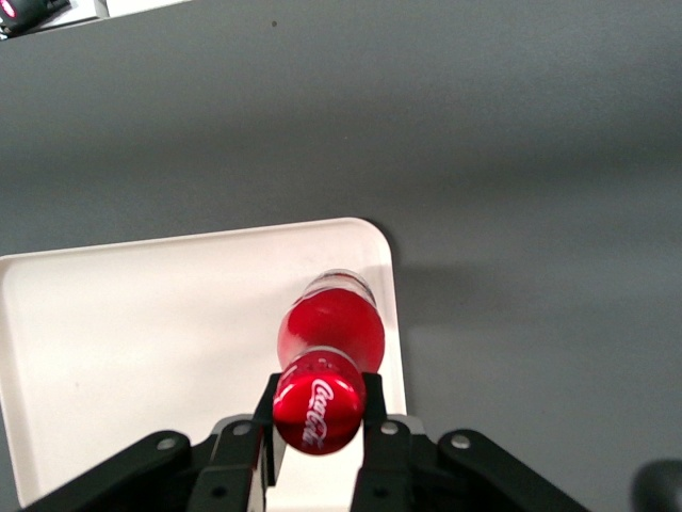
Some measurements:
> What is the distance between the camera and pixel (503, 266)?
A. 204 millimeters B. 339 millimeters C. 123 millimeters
B. 339 millimeters
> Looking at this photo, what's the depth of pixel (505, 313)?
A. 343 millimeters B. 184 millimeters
A. 343 millimeters
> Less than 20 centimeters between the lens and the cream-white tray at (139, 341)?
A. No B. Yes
A. No
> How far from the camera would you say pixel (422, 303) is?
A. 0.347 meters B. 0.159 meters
A. 0.347 meters
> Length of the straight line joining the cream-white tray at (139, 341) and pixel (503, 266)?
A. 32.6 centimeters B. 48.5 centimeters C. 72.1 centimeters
A. 32.6 centimeters
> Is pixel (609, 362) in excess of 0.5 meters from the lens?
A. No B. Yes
A. No
